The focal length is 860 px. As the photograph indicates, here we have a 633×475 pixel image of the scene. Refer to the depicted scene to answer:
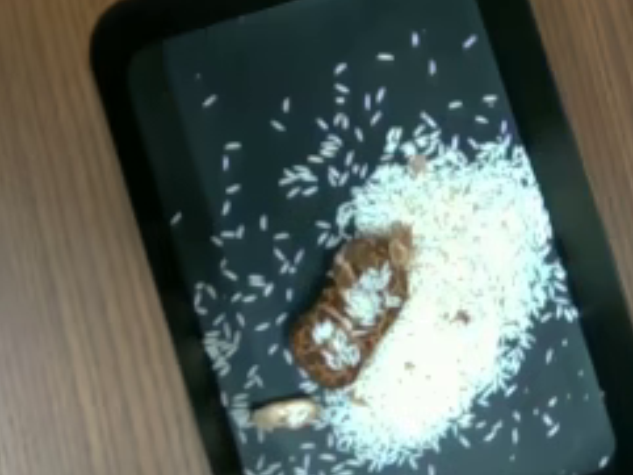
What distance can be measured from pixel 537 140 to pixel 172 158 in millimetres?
168

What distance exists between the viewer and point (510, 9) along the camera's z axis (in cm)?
38.3

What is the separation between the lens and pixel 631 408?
38.5 centimetres

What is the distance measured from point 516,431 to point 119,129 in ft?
0.744

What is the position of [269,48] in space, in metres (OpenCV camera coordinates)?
(-0.022, -0.088, 0.393)

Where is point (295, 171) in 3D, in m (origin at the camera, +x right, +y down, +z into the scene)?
(-0.010, -0.030, 0.392)

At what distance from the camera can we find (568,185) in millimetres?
391

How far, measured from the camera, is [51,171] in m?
0.390

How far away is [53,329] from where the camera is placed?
0.388 metres

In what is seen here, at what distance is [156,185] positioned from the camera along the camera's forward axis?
1.280ft

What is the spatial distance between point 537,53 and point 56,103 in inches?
8.66

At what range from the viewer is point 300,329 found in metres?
0.372

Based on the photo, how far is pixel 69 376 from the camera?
0.388m

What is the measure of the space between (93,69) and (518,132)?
0.643 feet

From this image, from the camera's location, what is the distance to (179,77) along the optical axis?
1.284 feet

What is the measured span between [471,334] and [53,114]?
21.7 centimetres

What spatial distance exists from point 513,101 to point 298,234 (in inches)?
4.64

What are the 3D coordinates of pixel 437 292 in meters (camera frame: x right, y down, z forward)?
(0.054, 0.025, 0.388)
